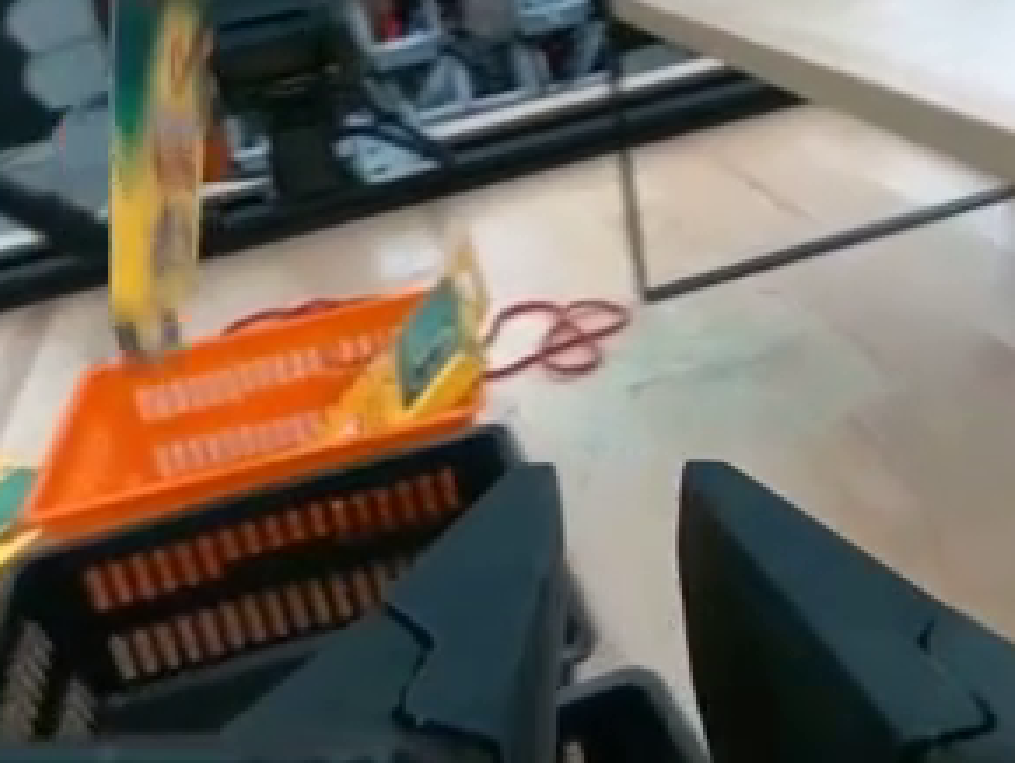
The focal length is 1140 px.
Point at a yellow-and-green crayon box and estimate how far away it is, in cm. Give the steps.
Position in the image: (162, 43)
Edge pixels: (109, 167), (200, 169)
Span in the image = sqrt((200 - 109)**2 + (169 - 167)**2) = 91 px
Physical span ~ 2.9 cm
Distance = focal length * physical span / span in the image = 1140 * 2.9 / 91 = 36.3 cm
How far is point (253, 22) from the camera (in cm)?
69.1
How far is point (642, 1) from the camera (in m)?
0.444
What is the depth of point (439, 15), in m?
2.559
